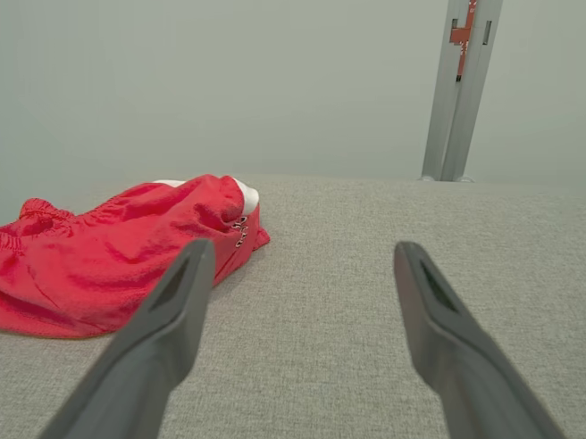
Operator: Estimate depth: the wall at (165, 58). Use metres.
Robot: Approx. 0.731 m
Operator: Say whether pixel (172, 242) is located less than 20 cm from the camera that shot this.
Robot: No
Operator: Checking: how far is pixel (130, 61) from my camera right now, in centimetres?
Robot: Approx. 73.6 cm
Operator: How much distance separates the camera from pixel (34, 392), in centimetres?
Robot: Approx. 23.6 cm
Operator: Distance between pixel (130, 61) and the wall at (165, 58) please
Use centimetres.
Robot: Approx. 6.1 cm
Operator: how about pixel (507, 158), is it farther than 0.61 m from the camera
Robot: Yes
